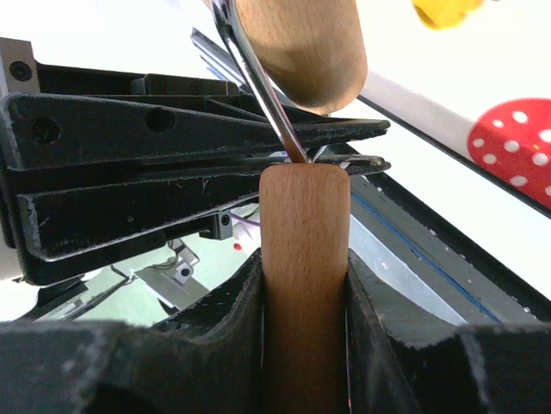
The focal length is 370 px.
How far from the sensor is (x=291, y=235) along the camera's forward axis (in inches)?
4.16

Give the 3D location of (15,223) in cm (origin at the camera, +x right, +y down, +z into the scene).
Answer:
(-8.0, 0.5, 12.1)

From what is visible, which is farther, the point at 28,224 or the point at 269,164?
the point at 269,164

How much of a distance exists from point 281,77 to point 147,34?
0.675 metres

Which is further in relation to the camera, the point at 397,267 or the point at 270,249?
the point at 397,267

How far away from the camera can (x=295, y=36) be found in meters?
0.109

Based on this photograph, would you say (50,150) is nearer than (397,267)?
Yes

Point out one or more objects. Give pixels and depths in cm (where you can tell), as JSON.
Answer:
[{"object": "dough", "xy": [448, 11]}, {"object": "wooden handle", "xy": [304, 234], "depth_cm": 10.5}]

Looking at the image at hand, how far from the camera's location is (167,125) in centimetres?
12.8

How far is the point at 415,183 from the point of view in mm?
326

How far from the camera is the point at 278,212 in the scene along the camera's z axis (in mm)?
107

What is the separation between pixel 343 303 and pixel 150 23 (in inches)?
28.63

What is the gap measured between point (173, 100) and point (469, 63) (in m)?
0.153

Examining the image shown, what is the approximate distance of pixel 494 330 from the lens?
3.2 centimetres

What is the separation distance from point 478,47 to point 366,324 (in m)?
0.169

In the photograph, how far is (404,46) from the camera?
226 millimetres

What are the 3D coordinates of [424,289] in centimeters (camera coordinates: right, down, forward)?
(19.1, 10.5, 45.7)

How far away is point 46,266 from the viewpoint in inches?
5.03
